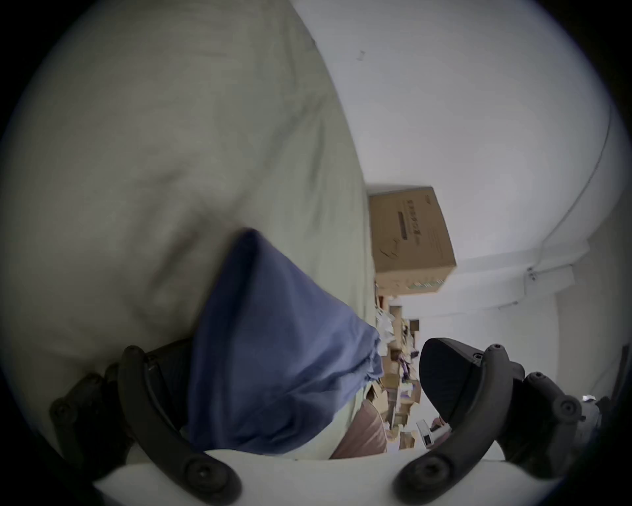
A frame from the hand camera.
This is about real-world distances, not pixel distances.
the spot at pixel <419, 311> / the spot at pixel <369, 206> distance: 282.1 cm
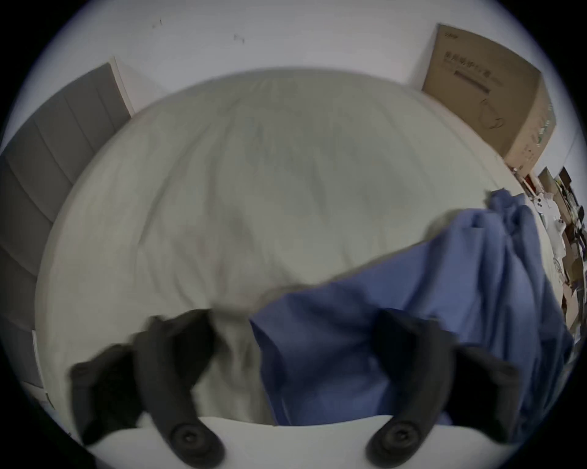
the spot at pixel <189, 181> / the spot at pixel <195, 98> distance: 38.8 cm
